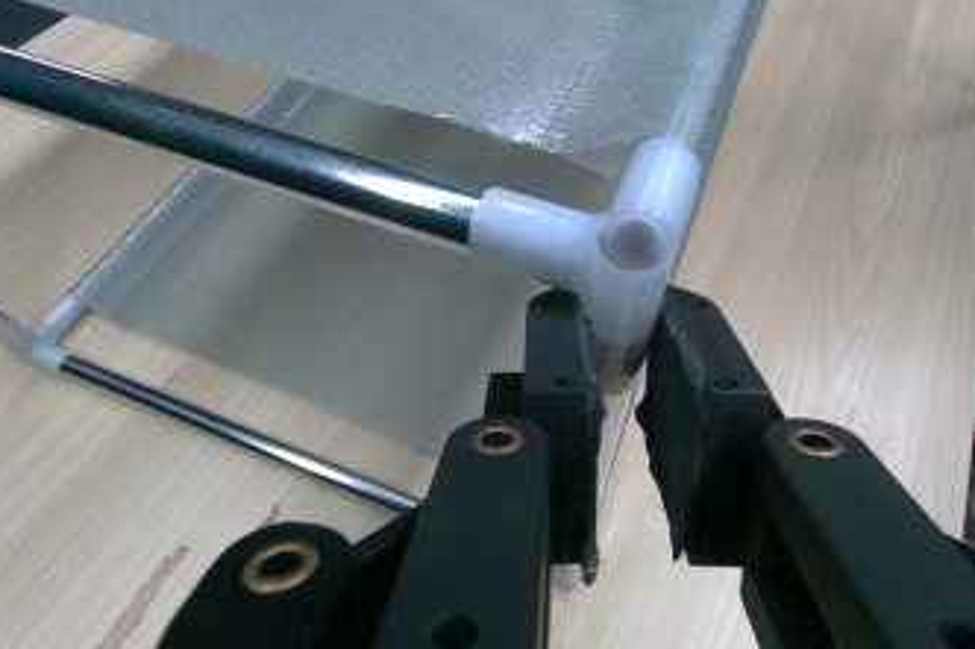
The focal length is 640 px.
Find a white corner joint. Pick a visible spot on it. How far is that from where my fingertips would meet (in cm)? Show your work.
Where the fingertips would meet: at (615, 339), depth: about 11.4 cm
White corner joint: at (606, 256), depth: about 9.4 cm
Forward = object depth - fingertip depth = 9.4 - 11.4 = -2.0 cm
Right of the fingertips: about -0.3 cm
Down from the fingertips: about -1.3 cm
Straight-line distance = sqrt(forward^2 + right^2 + down^2) = sqrt((-2.0)^2 + (-0.3)^2 + (-1.3)^2) = 2.4 cm
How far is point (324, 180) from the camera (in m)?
0.11
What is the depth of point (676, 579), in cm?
25.6
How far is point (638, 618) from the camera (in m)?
0.25
